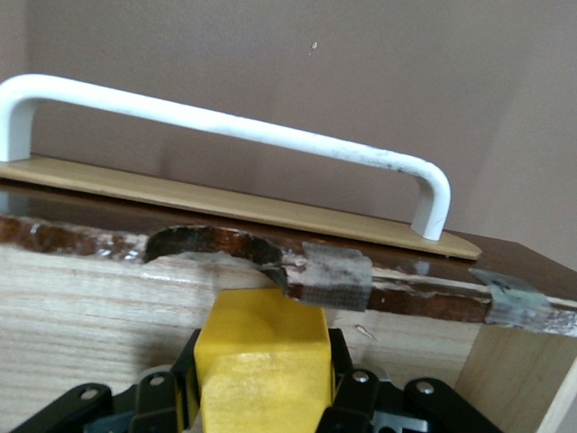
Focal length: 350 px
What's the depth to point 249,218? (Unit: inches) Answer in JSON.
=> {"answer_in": 4.4}
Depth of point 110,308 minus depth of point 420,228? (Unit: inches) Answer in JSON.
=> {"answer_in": 1.0}
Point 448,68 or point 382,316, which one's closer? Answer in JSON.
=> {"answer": "point 382,316"}
